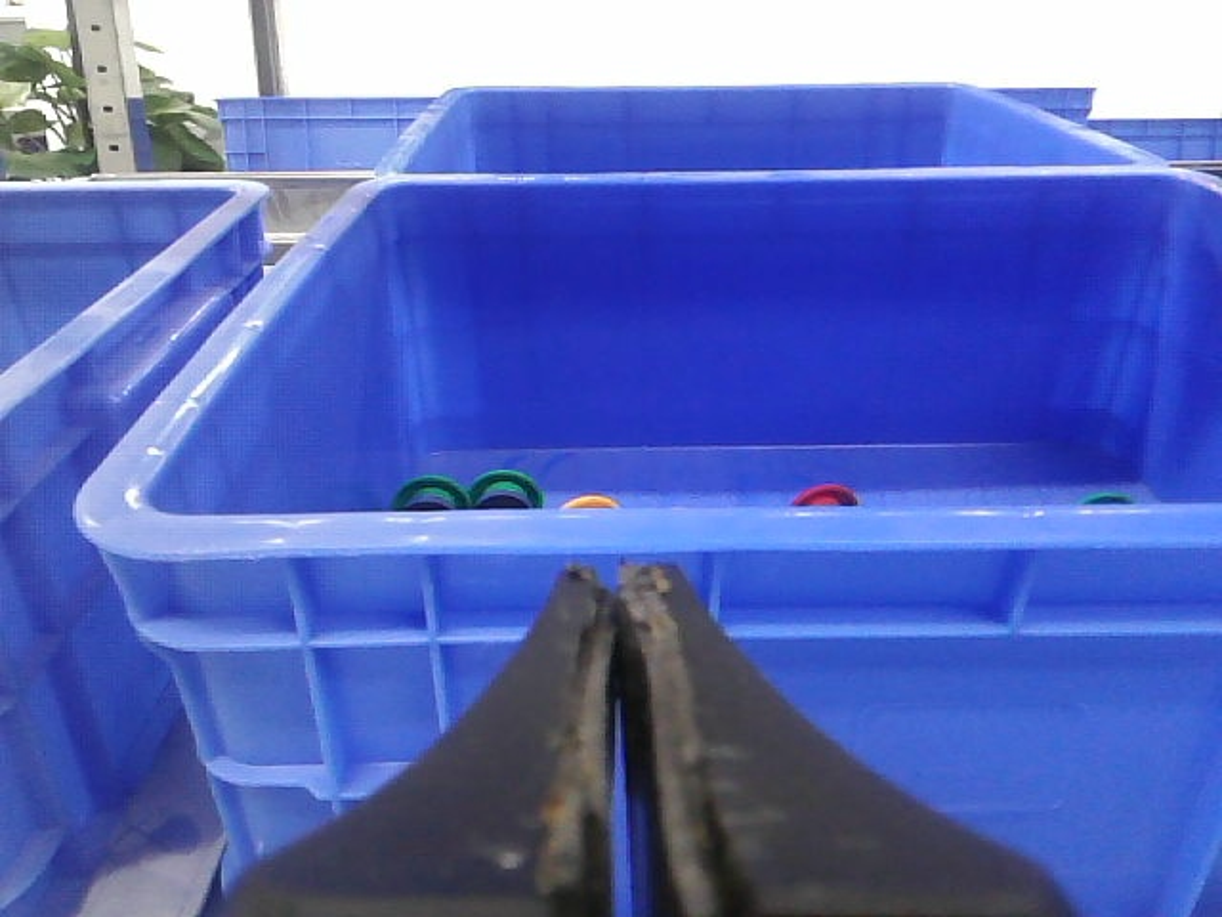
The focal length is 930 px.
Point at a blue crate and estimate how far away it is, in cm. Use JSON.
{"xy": [749, 125], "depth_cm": 78.7}
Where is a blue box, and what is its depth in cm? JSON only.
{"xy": [969, 344], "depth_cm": 52.1}
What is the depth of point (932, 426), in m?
0.544
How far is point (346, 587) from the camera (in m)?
0.209
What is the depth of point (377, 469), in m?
0.441
